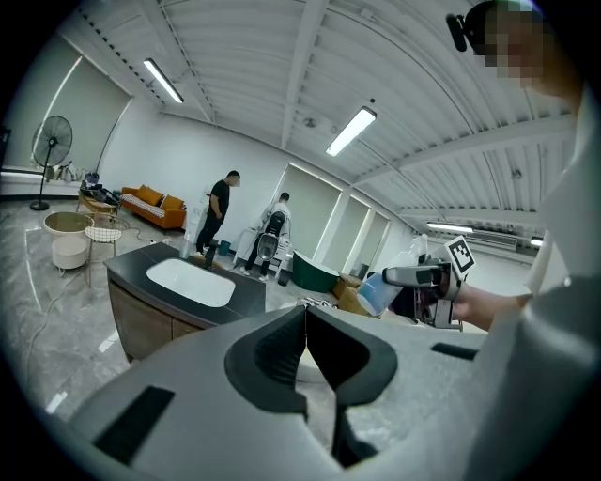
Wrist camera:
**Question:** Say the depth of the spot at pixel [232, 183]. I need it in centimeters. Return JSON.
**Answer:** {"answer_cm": 246.9}

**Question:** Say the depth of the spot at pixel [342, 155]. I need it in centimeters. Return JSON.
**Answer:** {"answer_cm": 281.2}

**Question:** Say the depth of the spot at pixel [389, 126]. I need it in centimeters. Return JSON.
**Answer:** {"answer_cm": 148.9}

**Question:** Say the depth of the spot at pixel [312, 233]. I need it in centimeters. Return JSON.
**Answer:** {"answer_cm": 386.3}

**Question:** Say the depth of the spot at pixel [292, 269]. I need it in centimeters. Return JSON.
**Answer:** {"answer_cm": 343.2}

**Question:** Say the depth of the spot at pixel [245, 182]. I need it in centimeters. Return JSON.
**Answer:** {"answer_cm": 323.3}

